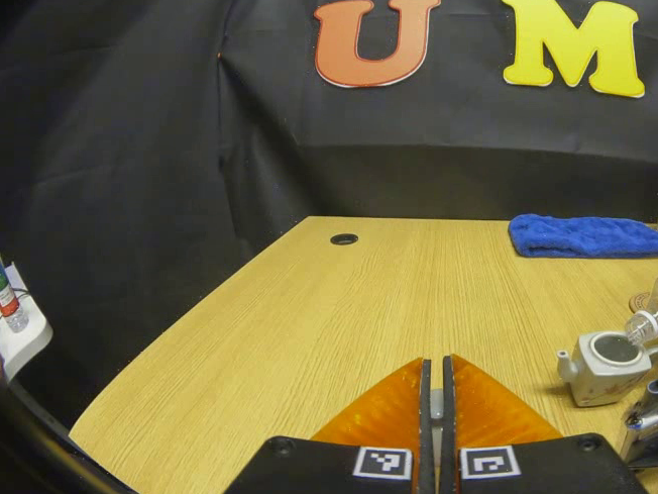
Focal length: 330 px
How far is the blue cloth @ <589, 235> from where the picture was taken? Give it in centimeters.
about 41.7 centimeters
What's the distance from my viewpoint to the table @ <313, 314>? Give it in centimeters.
about 37.1 centimeters
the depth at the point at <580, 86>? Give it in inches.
about 17.2 inches
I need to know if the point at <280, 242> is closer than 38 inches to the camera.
yes
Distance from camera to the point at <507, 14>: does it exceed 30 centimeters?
yes
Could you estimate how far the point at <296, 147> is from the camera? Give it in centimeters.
about 70.7 centimeters
